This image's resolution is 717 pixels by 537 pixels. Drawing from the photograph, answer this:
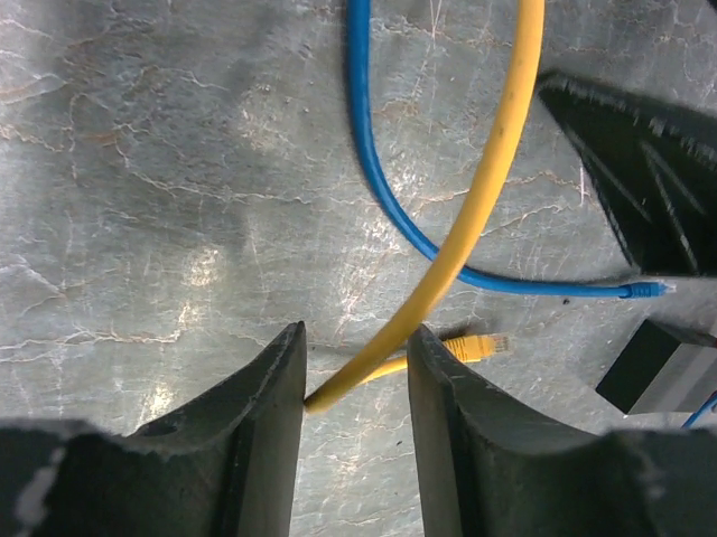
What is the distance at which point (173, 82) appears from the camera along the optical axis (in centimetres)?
13.1

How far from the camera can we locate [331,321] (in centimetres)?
20.2

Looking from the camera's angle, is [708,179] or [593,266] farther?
[593,266]

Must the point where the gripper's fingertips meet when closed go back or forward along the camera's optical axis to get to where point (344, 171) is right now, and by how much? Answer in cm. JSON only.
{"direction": "forward", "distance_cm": 2.0}

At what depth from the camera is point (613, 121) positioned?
0.150m

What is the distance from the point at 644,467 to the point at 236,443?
0.164ft

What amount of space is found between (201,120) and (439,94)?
8.3 centimetres

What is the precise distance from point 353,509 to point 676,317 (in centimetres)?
28.1

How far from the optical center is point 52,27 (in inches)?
4.48

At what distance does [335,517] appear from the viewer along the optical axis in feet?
0.922

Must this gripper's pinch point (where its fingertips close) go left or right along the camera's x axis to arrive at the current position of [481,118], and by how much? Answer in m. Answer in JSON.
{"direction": "right", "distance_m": 0.048}

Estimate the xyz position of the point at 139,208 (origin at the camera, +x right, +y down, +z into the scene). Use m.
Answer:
(-0.065, -0.018, 0.144)

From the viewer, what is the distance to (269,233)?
168mm

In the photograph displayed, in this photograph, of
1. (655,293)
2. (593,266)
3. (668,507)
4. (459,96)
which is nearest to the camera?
(668,507)

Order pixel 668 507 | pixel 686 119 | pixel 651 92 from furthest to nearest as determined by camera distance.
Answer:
pixel 651 92 > pixel 686 119 > pixel 668 507

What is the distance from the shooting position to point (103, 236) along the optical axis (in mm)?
143

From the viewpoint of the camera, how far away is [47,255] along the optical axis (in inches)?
5.44

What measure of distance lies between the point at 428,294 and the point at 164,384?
115 mm

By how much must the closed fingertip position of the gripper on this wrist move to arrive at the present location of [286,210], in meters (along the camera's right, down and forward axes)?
(-0.024, -0.039, 0.017)

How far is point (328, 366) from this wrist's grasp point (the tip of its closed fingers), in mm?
71

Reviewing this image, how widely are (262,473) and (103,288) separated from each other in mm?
103

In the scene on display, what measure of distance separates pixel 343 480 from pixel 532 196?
0.179 meters

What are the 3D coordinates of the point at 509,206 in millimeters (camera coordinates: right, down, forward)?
(68, -28, 218)

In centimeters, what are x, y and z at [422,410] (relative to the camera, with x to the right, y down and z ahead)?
(1.4, 3.0, 10.2)

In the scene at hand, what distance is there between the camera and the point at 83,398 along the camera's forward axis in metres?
0.166

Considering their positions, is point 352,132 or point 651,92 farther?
point 651,92

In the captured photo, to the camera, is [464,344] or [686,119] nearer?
[686,119]
